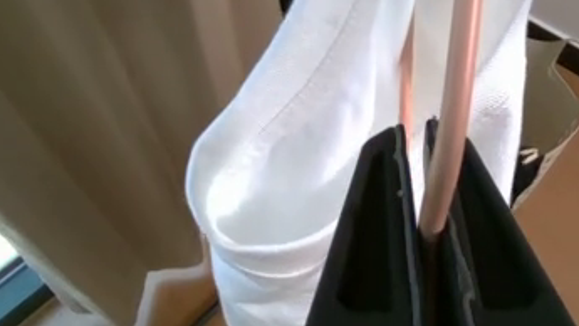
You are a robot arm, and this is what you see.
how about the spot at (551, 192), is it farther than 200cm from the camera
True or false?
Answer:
False.
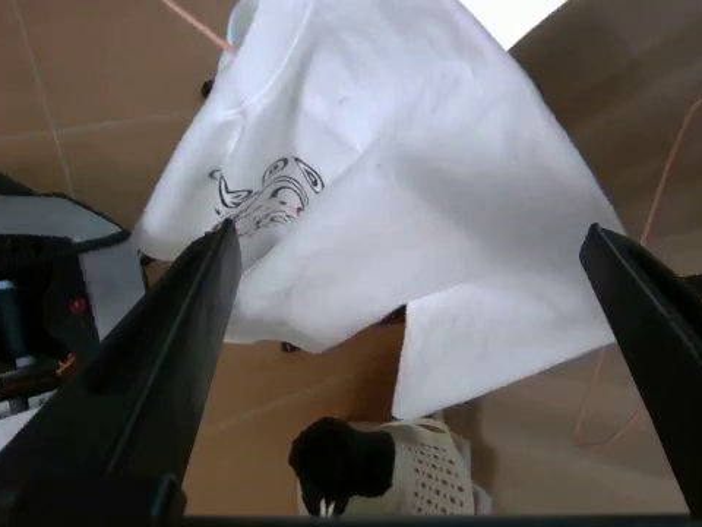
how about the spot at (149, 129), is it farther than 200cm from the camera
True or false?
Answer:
False.
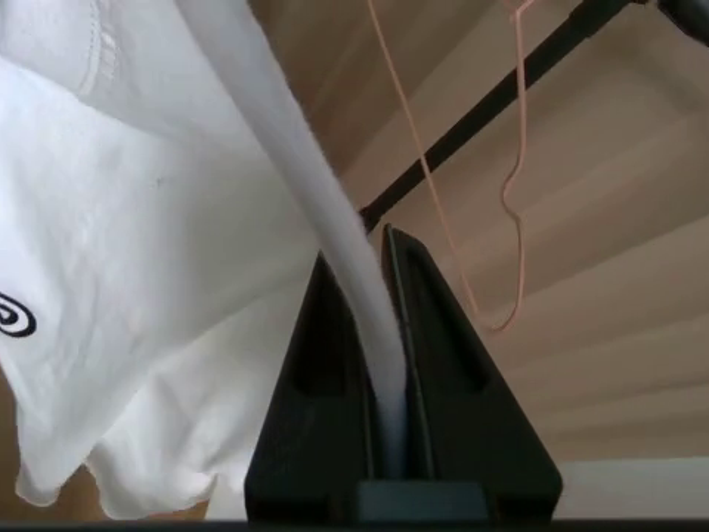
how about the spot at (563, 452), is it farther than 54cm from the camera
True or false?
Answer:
True.
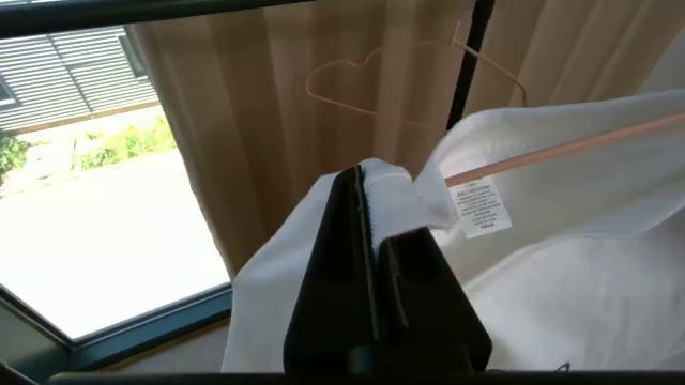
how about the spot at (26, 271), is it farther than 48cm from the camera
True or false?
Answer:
True.
